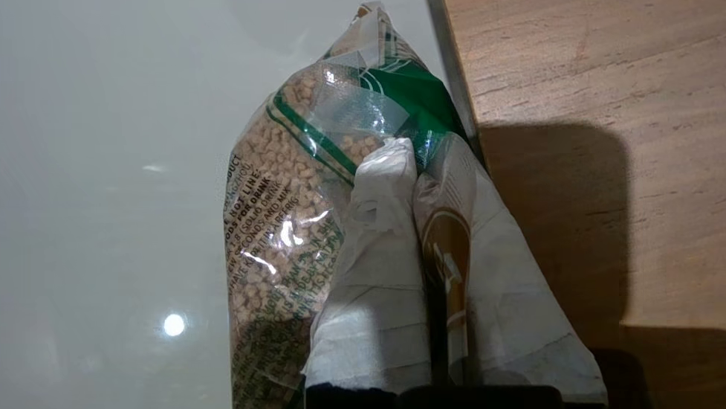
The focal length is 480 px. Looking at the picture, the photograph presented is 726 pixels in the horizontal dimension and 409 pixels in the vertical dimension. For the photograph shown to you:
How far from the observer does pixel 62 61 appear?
29.9 cm

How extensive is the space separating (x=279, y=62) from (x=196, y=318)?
150 mm

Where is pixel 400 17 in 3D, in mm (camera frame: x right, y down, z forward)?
(20, -97, 245)

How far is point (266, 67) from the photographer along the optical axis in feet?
0.871

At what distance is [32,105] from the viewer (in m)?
0.305

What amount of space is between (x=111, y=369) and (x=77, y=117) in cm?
15.3

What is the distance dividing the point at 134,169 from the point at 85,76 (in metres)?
0.067

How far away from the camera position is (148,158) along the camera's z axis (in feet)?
0.932

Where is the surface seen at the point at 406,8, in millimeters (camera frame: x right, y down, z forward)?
(23, -102, 244)

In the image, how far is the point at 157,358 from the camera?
11.15 inches

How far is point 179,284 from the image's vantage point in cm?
28.0

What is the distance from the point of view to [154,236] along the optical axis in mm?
283

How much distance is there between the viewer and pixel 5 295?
1.016ft

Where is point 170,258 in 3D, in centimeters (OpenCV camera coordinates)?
(-11.0, 3.1, 28.1)

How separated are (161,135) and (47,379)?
0.165 m

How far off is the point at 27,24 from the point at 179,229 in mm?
169

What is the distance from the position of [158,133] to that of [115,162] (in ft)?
0.109

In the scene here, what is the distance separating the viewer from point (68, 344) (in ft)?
0.979
